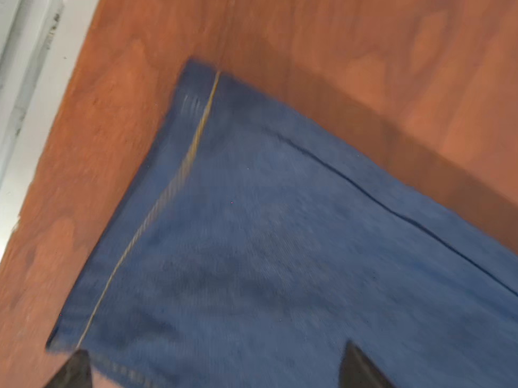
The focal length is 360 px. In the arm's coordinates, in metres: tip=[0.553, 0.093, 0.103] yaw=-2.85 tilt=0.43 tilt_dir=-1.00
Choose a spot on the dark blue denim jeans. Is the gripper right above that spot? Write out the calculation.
Dark blue denim jeans: pixel (267, 252)
Where the gripper would land: (235, 259)
Offset right in the image ~ 0.016 m
Offset up in the image ~ 0.004 m
Image right, in the arm's axes = (cos(yaw), sin(yaw)) = (cos(-2.85), sin(-2.85)) = (-0.958, -0.287)
Image up, in the arm's axes = (-sin(yaw), cos(yaw)) = (0.287, -0.958)
Move = offset right * image right + offset up * image up = 0.016 * (-0.958, -0.287) + 0.004 * (0.287, -0.958) = (-0.014, -0.008) m
New position = tip + move = (0.553, 0.093) + (-0.014, -0.008) = (0.539, 0.085) m
Distance to move = sqrt((-0.014)**2 + (-0.008)**2) = 0.016 m
Lined up (within 0.02 m)? 0.016 < 0.02, so yes
